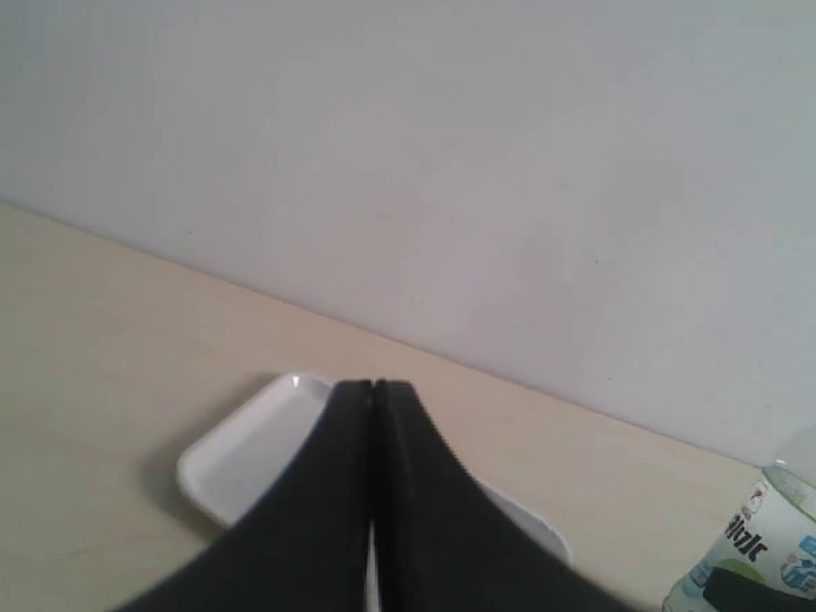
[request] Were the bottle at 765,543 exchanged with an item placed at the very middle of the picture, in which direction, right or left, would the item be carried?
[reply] Right
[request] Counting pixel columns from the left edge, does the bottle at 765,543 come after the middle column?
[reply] Yes
